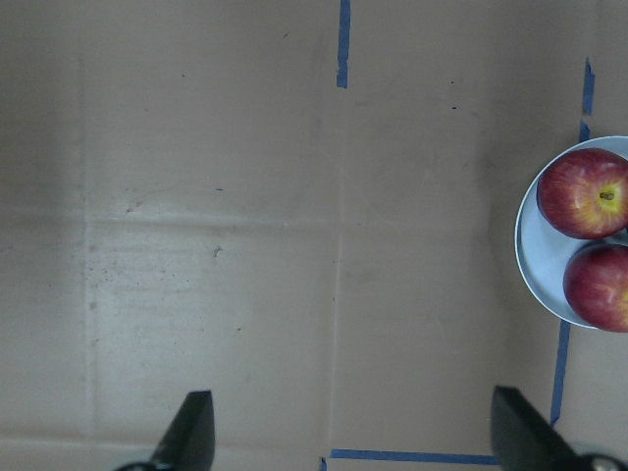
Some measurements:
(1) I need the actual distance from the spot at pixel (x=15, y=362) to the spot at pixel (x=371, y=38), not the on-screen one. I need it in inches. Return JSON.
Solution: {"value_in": 18.9}
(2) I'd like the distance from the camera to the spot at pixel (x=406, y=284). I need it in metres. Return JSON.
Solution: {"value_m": 0.450}
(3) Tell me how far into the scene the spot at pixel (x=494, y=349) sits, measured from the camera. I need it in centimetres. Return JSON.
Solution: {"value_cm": 45.6}
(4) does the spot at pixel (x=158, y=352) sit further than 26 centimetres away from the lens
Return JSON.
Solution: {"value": true}
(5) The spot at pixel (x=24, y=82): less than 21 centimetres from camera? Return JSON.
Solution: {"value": false}
